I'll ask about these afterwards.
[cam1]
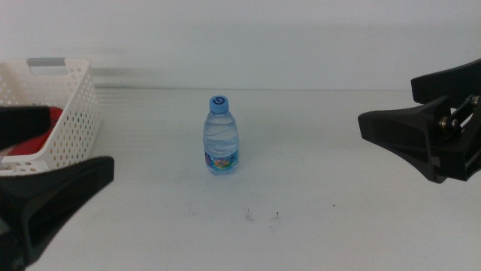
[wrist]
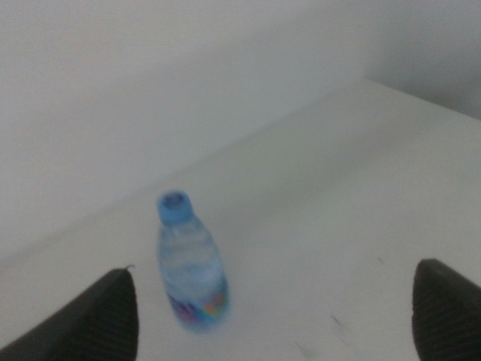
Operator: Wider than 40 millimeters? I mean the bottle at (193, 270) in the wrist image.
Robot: yes
